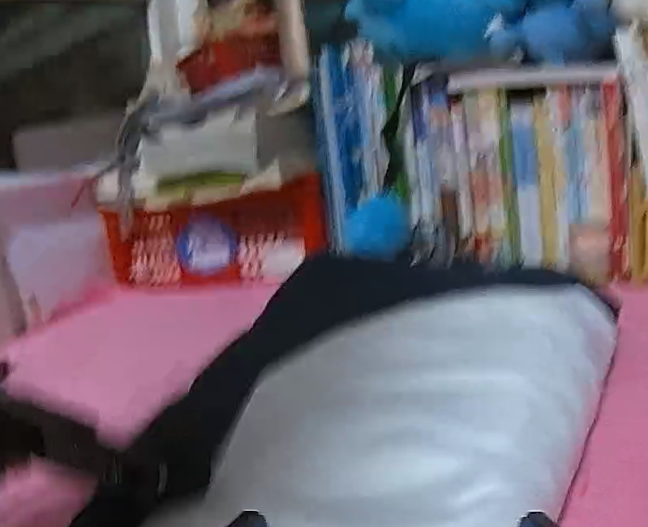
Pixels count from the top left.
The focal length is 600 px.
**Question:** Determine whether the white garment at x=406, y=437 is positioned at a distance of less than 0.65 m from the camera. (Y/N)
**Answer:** Y

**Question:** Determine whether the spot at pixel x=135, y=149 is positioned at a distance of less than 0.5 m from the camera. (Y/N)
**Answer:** N

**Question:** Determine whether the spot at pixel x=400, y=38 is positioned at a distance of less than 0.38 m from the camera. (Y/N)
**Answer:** N

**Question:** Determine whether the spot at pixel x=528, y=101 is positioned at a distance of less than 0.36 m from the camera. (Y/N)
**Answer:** N

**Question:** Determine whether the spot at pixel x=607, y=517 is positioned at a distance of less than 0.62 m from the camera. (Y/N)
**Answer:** Y

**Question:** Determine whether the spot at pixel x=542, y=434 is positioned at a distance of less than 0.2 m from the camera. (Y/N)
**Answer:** N

